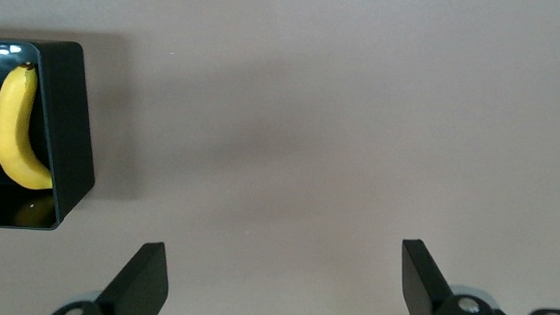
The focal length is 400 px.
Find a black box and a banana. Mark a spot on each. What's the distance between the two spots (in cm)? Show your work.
Black box: at (58, 118), depth: about 49.6 cm
Banana: at (10, 137), depth: about 52.3 cm
Difference in the image plane: about 8.4 cm
Depth difference = 52.3 - 49.6 = 2.7 cm
Total distance = sqrt(difference in the image plane^2 + depth difference^2) = sqrt(8.4^2 + 2.7^2) = 8.8 cm
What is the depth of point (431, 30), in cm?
53.3
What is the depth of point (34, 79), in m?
0.527
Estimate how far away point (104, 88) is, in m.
0.567
